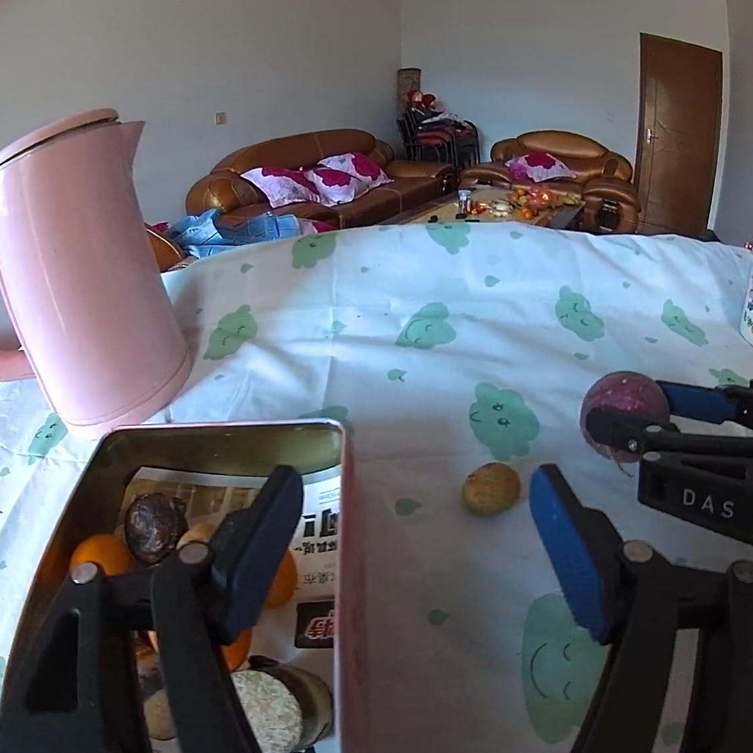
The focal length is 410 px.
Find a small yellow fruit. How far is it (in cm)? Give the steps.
Pixel: (490, 487)
Edge pixels: (461, 501), (519, 477)
Apparent span = sqrt((519 - 461)^2 + (501 - 477)^2) = 63 px
True span ≈ 3.1 cm
Depth = focal length * true span / apparent span = 410 * 3.1 / 63 = 20.2 cm
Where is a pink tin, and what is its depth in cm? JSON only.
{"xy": [347, 511], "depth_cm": 15.4}
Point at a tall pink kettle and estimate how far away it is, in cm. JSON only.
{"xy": [75, 285], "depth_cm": 19.6}
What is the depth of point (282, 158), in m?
2.44
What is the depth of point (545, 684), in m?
0.12
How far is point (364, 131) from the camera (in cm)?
319.9
